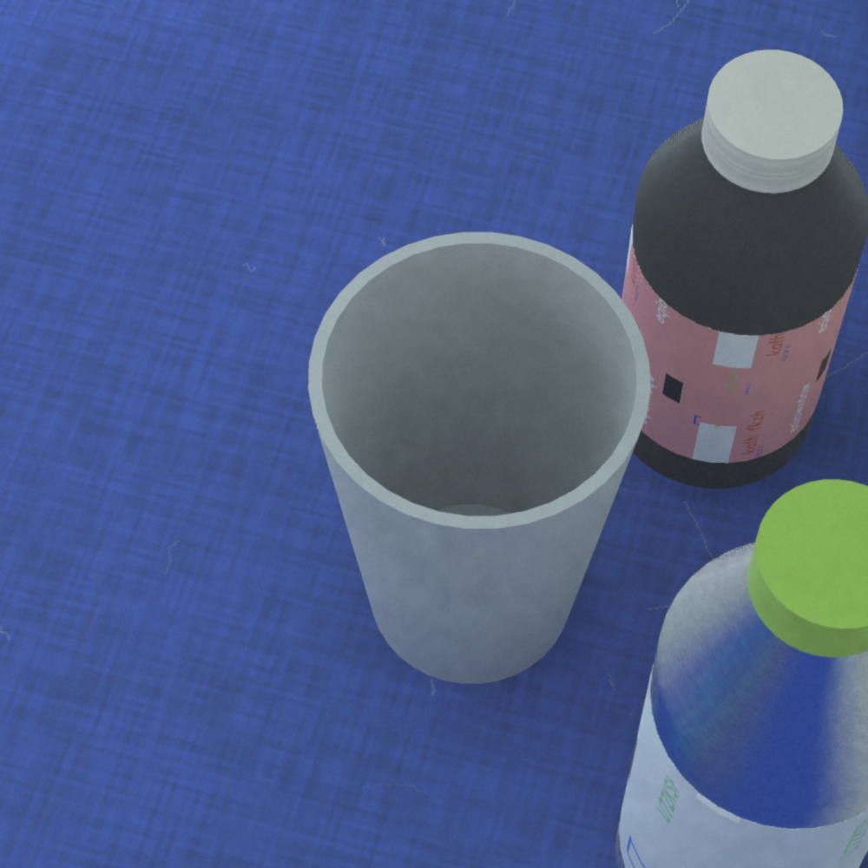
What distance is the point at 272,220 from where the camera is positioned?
666 millimetres

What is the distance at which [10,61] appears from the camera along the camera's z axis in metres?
0.693

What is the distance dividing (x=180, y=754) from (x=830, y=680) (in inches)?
8.15

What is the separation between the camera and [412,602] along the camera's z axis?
55.1 centimetres

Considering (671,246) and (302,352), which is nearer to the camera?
(671,246)

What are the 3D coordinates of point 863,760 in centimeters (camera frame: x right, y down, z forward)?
(8.3, 6.3, 45.5)

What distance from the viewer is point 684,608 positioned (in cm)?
47.0

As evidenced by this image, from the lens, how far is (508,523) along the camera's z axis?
49.5 centimetres

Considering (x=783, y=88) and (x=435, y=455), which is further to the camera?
(x=435, y=455)

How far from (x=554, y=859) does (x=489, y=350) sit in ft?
0.415

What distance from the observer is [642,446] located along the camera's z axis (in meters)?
0.623

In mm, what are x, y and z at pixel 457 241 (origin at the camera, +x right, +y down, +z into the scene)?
(5, -43, 529)

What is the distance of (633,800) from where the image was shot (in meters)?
0.530

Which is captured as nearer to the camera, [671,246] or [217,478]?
[671,246]

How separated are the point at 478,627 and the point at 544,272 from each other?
87 millimetres

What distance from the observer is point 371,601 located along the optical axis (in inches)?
23.14

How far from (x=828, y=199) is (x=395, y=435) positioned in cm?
12.1
